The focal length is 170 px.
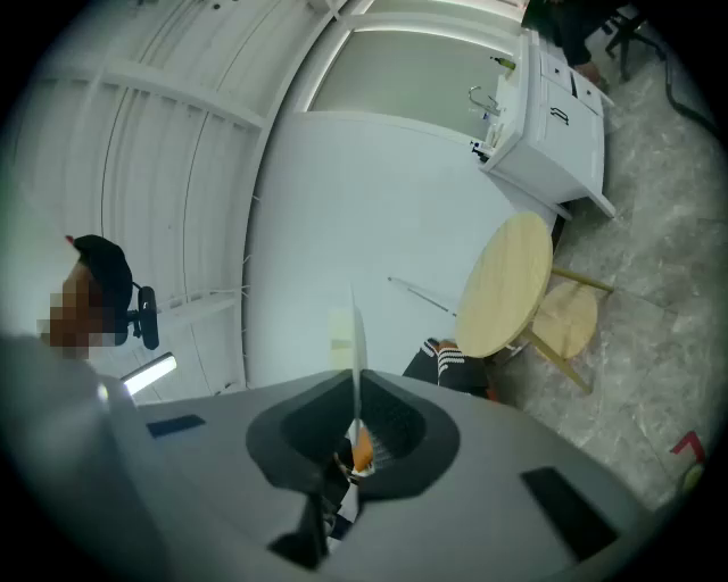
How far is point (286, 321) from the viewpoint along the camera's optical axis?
1823 mm

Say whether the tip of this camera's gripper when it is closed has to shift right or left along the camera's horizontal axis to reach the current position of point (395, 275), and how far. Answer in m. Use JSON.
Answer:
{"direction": "right", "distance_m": 0.251}

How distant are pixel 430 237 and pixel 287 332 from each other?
177.3 centimetres

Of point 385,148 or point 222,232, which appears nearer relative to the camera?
point 385,148

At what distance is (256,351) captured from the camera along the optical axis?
7.265 ft

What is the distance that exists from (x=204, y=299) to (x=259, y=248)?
2.985ft

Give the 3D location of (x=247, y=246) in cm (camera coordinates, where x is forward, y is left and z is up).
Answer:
(173.2, 133.7, 48.0)

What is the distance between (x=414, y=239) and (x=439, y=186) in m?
0.420

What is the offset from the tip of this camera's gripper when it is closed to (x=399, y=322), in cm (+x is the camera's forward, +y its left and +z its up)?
(129.9, -30.8, -23.5)

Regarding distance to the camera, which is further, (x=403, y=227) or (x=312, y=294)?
(x=312, y=294)

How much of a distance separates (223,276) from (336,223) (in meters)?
1.502

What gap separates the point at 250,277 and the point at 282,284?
1.725ft

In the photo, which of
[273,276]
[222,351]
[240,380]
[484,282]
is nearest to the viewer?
[484,282]

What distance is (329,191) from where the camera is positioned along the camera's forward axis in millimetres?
1301

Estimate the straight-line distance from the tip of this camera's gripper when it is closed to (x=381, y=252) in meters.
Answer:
1.252

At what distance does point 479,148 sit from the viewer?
2.622 feet

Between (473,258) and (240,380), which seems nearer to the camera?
(473,258)

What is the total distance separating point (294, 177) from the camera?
1358 mm

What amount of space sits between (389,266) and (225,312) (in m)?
2.188

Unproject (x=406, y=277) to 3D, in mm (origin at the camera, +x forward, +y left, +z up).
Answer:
(1297, -329, 76)

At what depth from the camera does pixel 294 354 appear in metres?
1.934

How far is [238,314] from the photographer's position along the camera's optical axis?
1.936 metres

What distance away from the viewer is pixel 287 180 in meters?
1.383

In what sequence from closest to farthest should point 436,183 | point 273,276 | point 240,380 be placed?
point 436,183 → point 273,276 → point 240,380

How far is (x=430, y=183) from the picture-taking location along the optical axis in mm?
1068

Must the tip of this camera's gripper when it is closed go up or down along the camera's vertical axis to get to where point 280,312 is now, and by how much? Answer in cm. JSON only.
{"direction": "down", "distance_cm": 22.0}

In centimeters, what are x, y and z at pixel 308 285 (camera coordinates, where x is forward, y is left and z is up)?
(159.9, 52.5, 1.9)
